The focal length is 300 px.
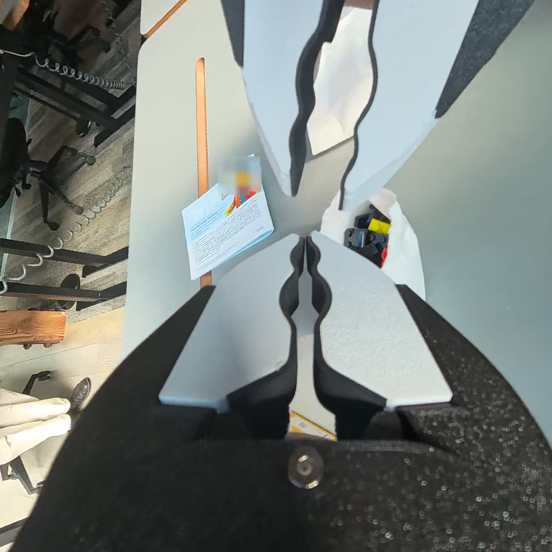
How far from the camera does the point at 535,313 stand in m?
0.18

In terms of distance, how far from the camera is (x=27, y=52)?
1571 mm

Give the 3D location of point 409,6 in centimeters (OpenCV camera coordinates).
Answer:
(3.8, -7.7, 7.8)

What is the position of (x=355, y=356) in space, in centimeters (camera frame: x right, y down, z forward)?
(2.0, 1.9, 7.3)

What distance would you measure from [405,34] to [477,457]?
109mm

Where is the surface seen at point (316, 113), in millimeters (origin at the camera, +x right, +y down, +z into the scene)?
(43, -166, 297)

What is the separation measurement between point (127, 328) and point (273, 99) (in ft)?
1.40

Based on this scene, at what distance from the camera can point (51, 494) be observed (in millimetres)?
57

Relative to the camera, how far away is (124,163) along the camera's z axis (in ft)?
7.03

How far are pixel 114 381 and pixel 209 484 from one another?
35 mm

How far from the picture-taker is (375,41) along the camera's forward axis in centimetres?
8.7

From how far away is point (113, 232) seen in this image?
2059 millimetres

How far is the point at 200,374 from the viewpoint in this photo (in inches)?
2.87

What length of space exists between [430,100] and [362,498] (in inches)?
4.24

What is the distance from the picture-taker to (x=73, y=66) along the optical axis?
2727mm

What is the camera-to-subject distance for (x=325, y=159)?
293mm
